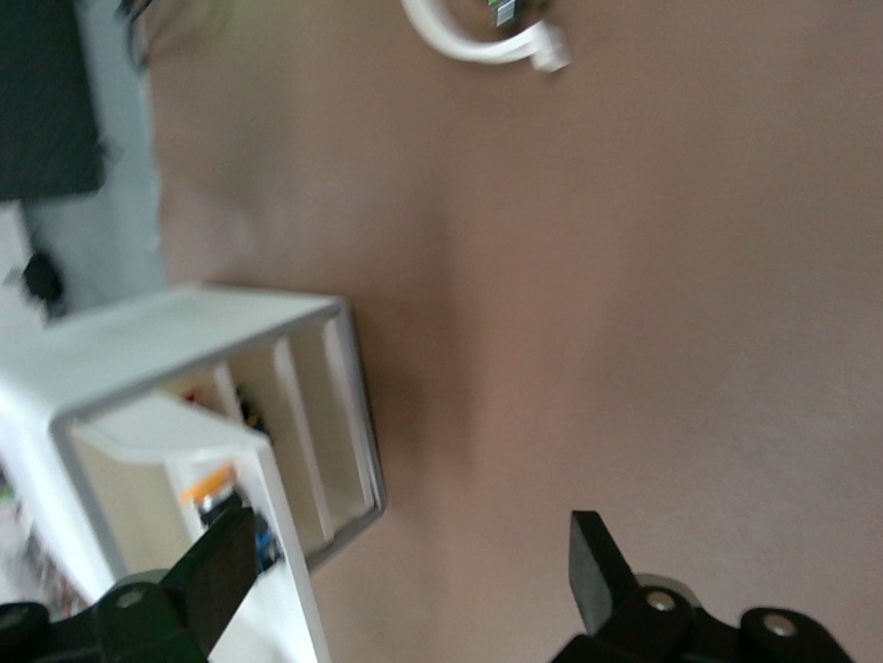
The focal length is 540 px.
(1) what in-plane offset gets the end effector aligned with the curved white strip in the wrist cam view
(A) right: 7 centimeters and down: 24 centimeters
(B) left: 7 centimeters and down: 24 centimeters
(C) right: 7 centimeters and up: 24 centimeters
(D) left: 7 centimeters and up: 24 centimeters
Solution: (C)
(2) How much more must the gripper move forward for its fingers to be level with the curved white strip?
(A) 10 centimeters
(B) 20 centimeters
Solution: (B)
